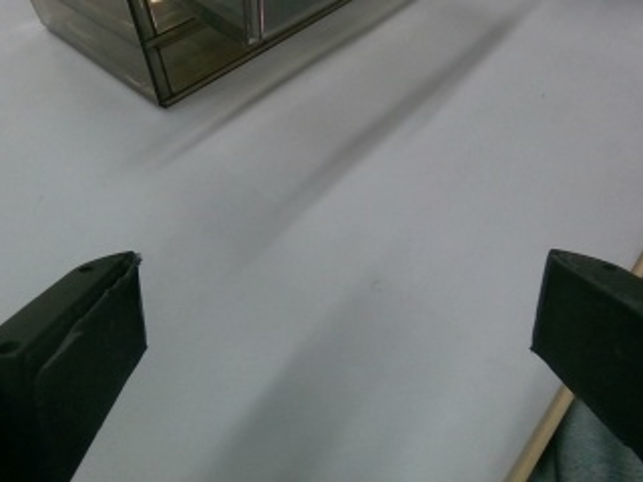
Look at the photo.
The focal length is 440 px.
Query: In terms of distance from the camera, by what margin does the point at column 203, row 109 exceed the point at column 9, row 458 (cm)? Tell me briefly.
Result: By about 17.8 centimeters.
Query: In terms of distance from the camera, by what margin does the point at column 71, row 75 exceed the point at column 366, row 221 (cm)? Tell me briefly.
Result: By about 5.4 centimeters.
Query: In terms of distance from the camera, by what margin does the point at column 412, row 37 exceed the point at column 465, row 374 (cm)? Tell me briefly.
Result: By about 12.3 centimeters.
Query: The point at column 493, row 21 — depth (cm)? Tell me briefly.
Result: 29.6 centimeters or so.
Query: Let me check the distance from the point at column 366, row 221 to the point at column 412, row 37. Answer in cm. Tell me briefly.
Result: Roughly 15.4 centimeters in a straight line.
